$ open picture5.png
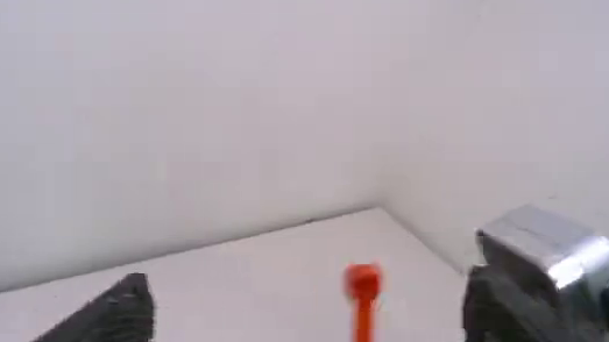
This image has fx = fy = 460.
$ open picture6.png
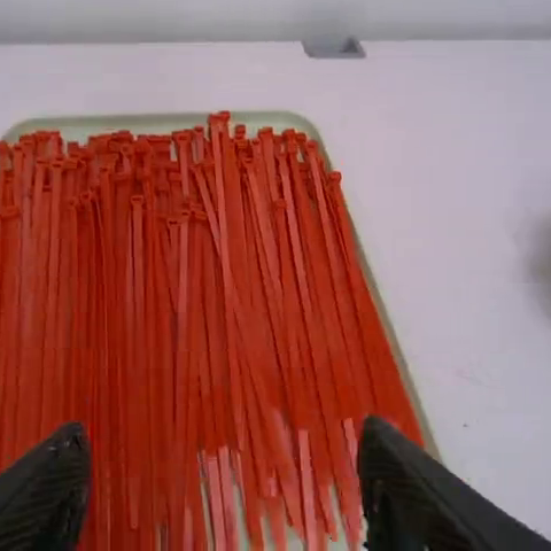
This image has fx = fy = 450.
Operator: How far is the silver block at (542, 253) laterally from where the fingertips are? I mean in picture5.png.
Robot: My estimate is 2.9 in to the right.
